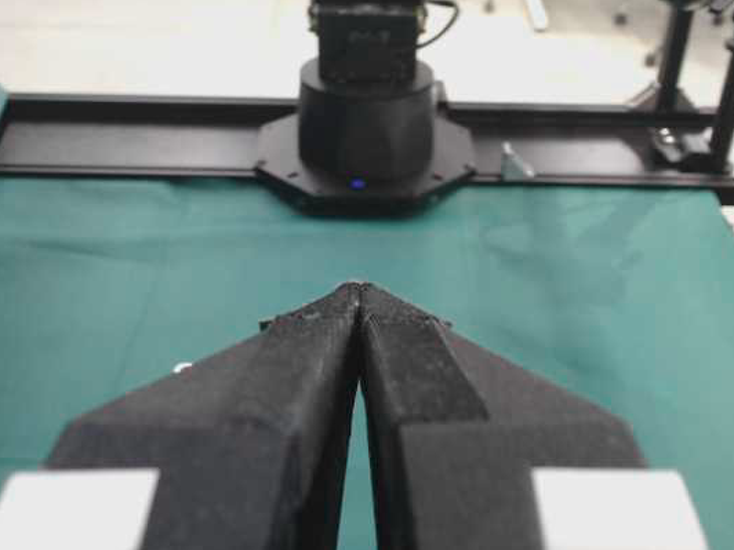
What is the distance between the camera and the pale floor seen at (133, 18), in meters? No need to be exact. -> about 3.47 m
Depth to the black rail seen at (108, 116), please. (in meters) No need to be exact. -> about 0.93 m
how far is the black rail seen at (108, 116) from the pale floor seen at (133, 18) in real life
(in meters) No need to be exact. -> about 2.77 m
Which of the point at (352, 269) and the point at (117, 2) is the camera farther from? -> the point at (117, 2)
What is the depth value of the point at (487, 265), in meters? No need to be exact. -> about 0.71 m
